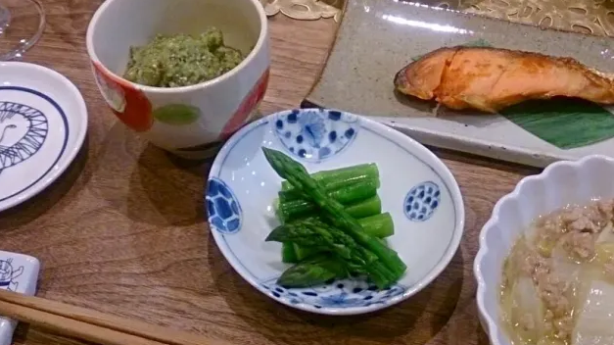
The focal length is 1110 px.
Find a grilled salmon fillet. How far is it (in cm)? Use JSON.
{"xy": [527, 80], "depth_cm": 57.1}
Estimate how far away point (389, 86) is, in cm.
58.7
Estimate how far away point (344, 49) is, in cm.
60.1
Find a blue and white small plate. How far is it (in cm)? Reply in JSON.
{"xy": [332, 150], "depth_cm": 54.7}
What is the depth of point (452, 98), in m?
0.570
